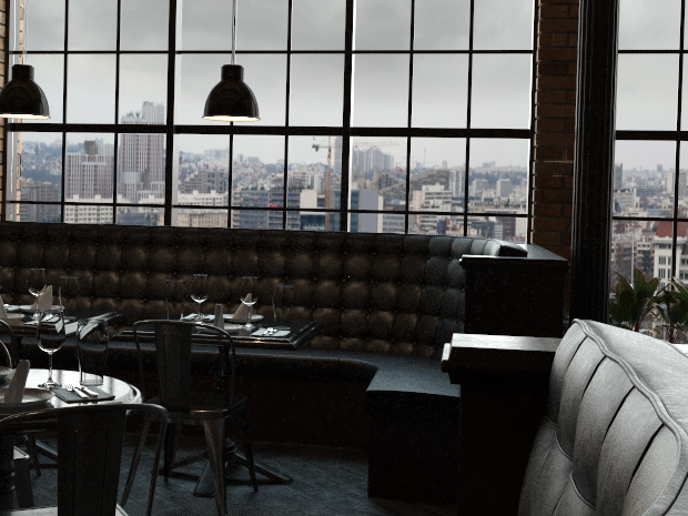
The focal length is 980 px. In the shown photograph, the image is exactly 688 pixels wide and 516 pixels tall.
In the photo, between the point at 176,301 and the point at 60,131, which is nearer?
the point at 176,301

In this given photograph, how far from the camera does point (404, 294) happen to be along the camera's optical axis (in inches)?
234

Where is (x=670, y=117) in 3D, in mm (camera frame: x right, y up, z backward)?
(2091, 905, -6399)

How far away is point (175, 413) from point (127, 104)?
3.22 meters

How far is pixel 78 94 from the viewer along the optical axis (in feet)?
22.6

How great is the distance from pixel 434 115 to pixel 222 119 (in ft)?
6.75

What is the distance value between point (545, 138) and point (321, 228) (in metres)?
1.59

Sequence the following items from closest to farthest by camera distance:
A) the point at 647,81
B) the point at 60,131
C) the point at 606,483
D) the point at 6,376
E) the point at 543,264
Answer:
the point at 606,483
the point at 6,376
the point at 543,264
the point at 647,81
the point at 60,131

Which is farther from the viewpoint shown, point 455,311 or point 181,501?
point 455,311

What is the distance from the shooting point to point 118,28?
6809 mm

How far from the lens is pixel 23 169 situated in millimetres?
6956

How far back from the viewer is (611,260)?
649 cm

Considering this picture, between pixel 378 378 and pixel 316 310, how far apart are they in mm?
1235

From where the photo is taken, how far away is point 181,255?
6.23 metres

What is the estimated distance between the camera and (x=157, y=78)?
22.3 ft

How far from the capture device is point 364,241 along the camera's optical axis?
6.10 m

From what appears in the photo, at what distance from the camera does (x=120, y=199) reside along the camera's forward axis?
6.88 m

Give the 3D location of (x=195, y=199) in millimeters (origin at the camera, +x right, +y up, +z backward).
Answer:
(-1033, 410, -6808)

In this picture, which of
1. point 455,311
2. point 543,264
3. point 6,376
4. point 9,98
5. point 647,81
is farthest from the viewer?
point 647,81

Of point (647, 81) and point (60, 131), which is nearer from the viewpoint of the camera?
point (647, 81)

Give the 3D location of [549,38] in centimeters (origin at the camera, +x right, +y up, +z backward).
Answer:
(130, 139, -627)

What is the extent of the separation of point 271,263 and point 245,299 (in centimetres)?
136

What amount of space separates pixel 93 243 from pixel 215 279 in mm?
863
